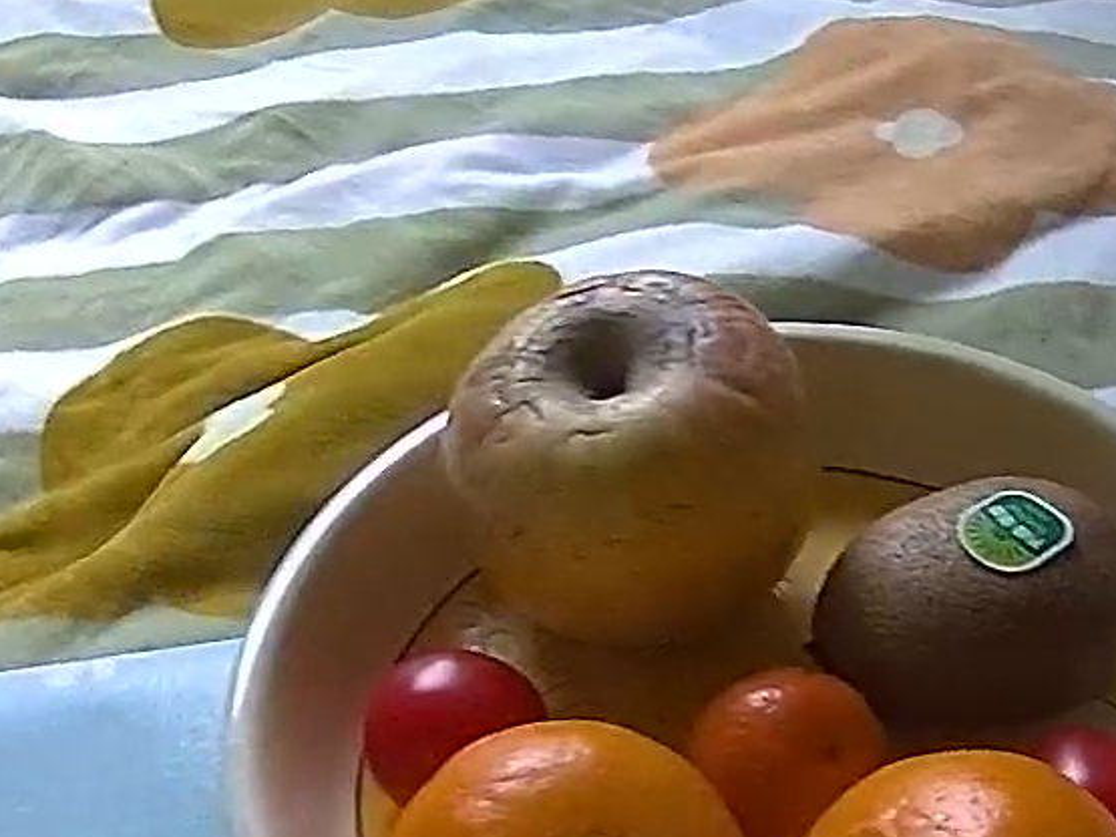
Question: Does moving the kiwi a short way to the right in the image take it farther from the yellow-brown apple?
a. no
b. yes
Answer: b. yes

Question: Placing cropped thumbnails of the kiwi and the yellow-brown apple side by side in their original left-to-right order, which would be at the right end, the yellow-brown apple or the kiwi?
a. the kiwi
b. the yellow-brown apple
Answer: a. the kiwi

